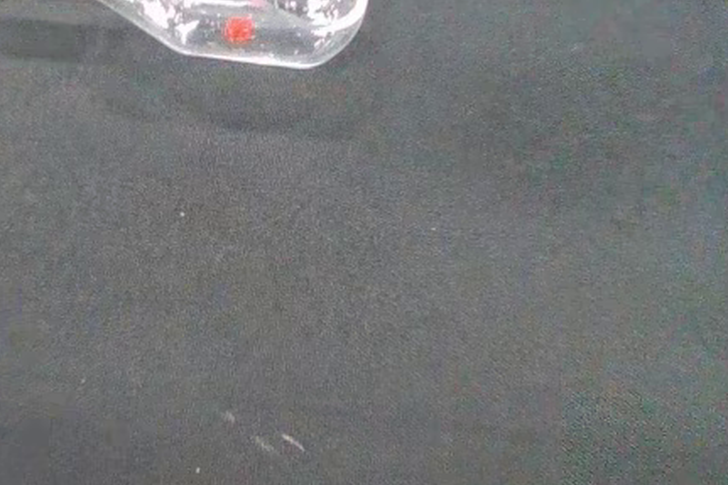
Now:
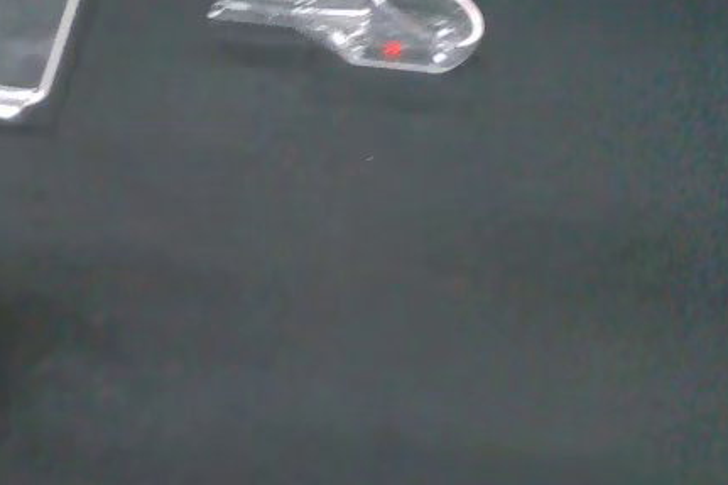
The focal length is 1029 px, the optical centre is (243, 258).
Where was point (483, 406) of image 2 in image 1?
out of view
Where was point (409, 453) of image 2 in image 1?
out of view
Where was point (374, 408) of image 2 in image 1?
out of view
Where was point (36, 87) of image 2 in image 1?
out of view
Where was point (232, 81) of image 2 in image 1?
out of view
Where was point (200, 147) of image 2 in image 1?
out of view
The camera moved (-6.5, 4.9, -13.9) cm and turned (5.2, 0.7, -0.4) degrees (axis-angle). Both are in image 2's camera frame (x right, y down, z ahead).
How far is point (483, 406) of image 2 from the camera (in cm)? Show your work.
In image 1: out of view, so can't triangulate
Depth ≈ 32.5 cm
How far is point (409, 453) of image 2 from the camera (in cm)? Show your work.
In image 1: out of view, so can't triangulate
Depth ≈ 31.5 cm
